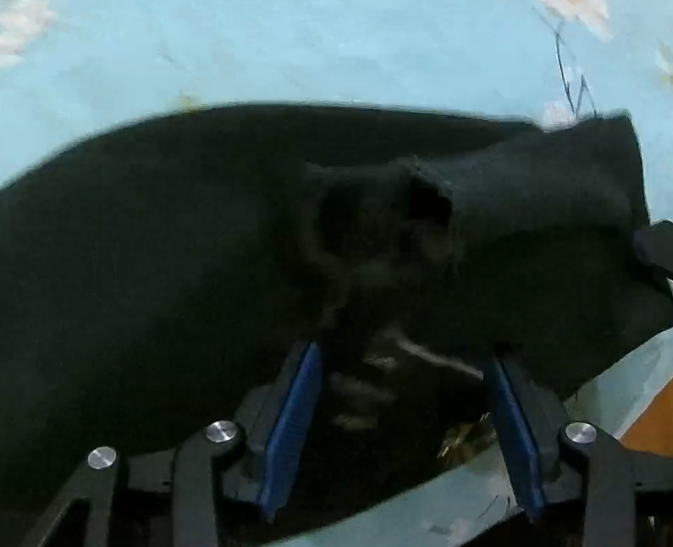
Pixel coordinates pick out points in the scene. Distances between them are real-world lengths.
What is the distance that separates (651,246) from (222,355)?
0.191 meters

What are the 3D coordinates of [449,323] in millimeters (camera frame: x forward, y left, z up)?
(147, -40, -18)

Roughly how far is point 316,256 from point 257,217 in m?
0.026

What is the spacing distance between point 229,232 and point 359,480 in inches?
3.94

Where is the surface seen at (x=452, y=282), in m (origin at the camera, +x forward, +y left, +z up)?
(0.148, -0.041, -0.003)

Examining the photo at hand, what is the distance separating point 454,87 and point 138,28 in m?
0.173

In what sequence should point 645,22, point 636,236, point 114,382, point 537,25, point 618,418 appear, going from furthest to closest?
point 645,22, point 537,25, point 618,418, point 636,236, point 114,382

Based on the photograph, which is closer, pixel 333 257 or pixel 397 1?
pixel 333 257

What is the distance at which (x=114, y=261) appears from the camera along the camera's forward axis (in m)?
0.140

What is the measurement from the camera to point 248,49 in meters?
0.188

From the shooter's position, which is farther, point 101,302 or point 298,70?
point 298,70

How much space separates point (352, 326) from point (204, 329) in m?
0.051

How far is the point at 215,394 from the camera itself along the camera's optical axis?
140 millimetres

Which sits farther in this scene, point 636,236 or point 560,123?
point 560,123

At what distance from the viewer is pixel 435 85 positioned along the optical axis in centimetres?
20.0

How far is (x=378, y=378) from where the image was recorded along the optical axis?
14.3 cm

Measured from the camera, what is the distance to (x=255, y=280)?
0.480ft

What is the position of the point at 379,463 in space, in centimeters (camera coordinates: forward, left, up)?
(14.3, -1.4, -6.9)

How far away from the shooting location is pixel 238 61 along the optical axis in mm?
185

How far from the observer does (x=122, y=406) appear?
5.17 inches

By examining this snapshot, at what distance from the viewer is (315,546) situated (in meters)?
0.139

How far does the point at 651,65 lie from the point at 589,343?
0.931 feet

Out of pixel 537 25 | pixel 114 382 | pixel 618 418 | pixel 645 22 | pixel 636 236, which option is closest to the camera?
pixel 114 382
